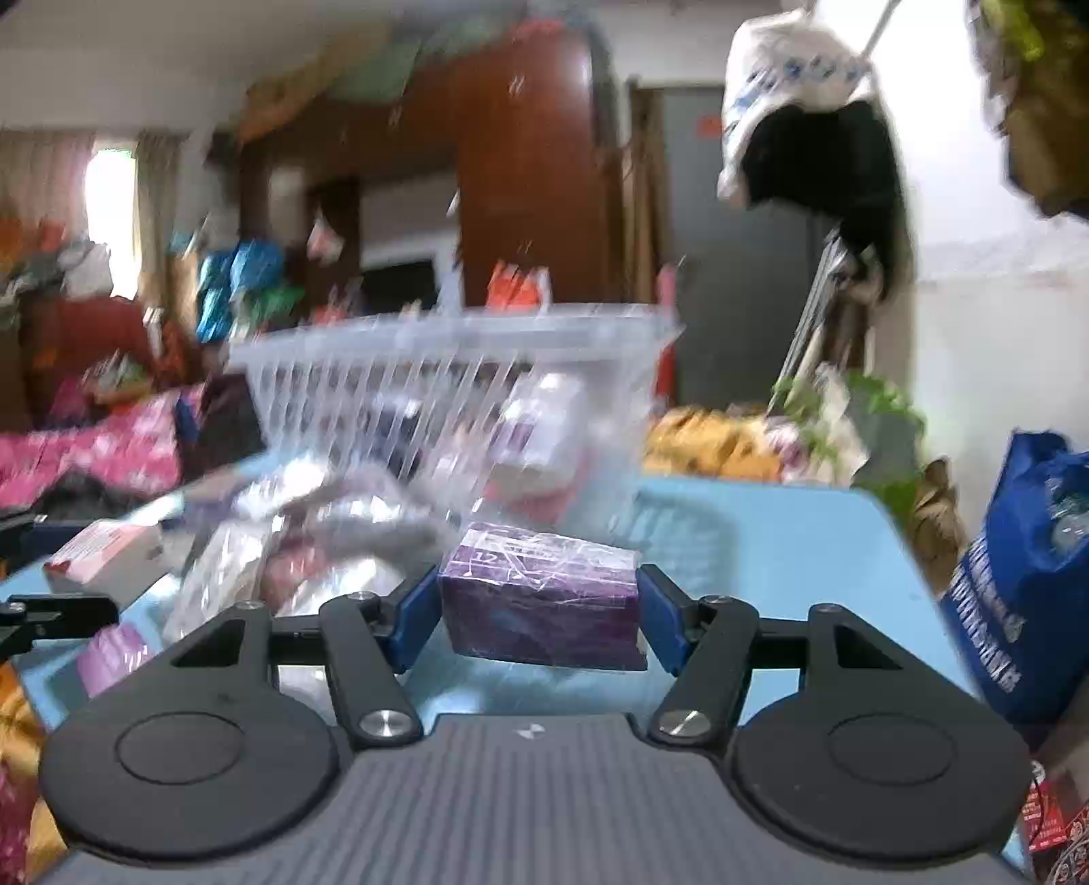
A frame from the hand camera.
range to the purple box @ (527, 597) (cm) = 12.3
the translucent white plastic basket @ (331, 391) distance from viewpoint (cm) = 27.5
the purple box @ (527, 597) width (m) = 0.050
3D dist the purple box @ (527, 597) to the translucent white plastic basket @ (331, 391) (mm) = 204
